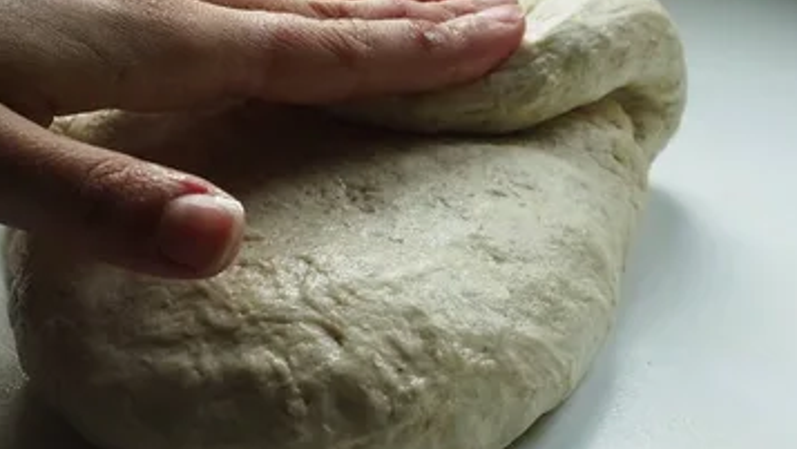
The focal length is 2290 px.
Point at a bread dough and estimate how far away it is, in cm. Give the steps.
Location: (371, 266)
Edges: (77, 427), (679, 92)
Size in pixels = √((679 − 77)² + (427 − 92)²) = 689 px
Physical size ≈ 18.5 cm
Distance from the camera = focal length × physical size ÷ size in pixels = 2290 × 18.5 ÷ 689 = 61.5 cm
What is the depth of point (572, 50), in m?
0.670
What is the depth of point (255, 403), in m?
0.580
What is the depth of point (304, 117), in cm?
68.2
